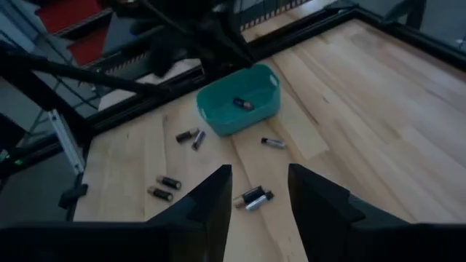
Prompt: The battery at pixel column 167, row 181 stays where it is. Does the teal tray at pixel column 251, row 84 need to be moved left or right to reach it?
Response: Left

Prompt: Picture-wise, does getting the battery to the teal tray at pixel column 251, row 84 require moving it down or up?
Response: Up

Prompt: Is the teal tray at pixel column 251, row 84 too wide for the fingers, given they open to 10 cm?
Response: Yep

